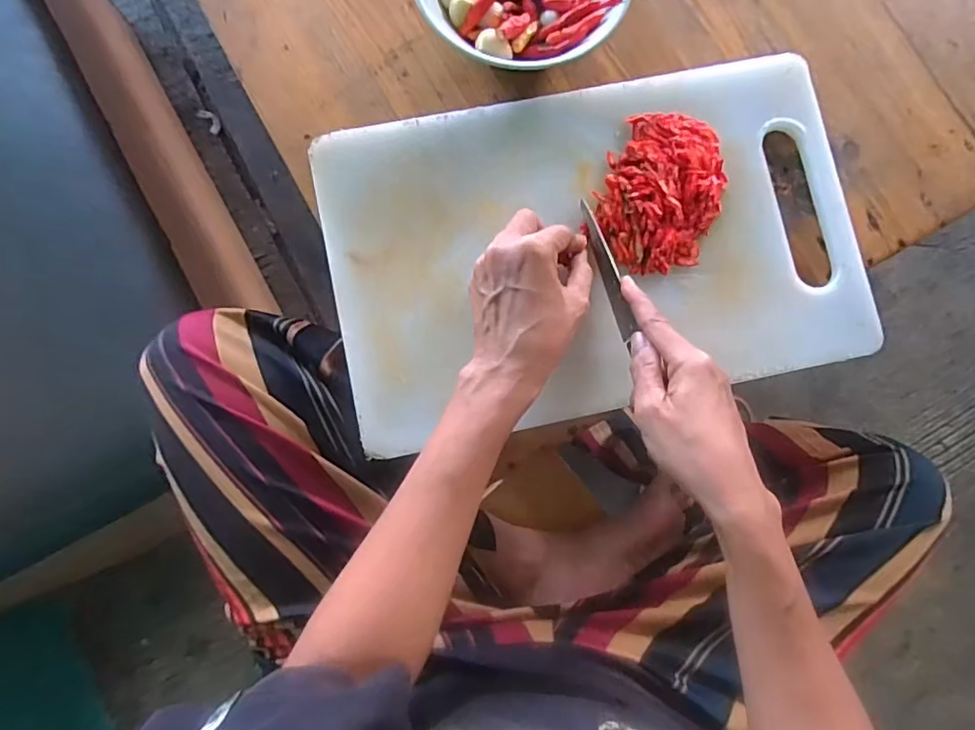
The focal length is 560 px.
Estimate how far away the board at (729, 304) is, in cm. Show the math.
Opposite edges: (335, 301), (845, 200)
Actual span ≈ 39.4 cm
Span in pixels = √((845 - 335)² + (301 - 200)²) = 520 px
Depth = focal length × actual span / span in pixels = 560 × 39.4 / 520 = 42.4 cm
